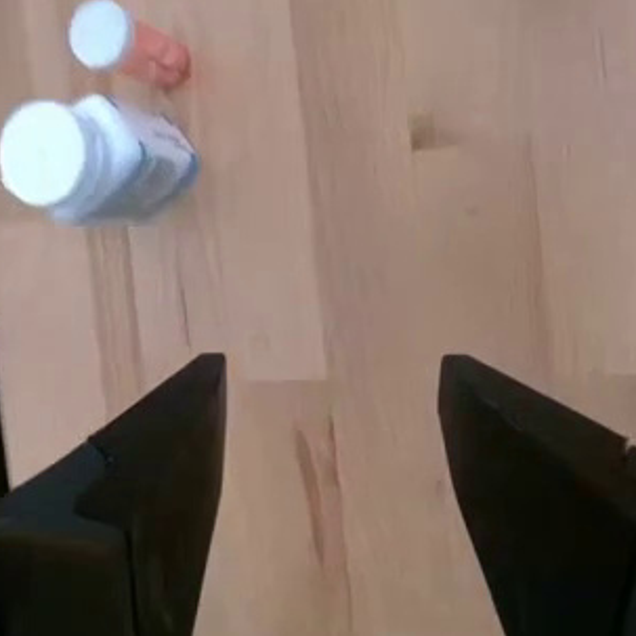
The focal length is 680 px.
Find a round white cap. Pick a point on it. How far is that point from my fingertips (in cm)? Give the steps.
Where the fingertips would meet: at (337, 386), depth: about 10.9 cm
Round white cap: at (43, 143), depth: about 25.0 cm
Forward = object depth - fingertip depth = 25.0 - 10.9 = 14.1 cm
Right of the fingertips: about -9.5 cm
Down from the fingertips: about -6.6 cm
Straight-line distance = sqrt(forward^2 + right^2 + down^2) = sqrt(14.1^2 + (-9.5)^2 + (-6.6)^2) = 18.2 cm
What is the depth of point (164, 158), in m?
0.289
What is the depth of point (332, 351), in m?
0.309
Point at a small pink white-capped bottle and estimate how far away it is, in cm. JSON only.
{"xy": [116, 43], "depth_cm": 26.3}
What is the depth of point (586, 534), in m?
0.064
